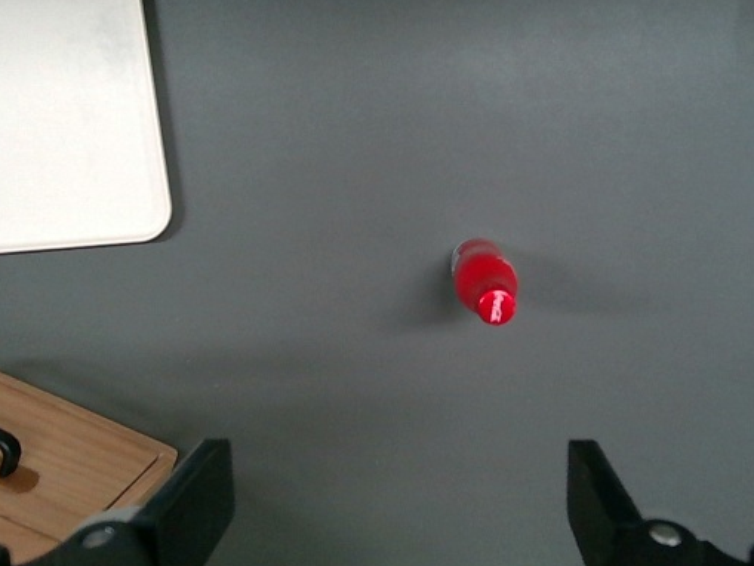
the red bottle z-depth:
40.8cm
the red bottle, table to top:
20.5cm
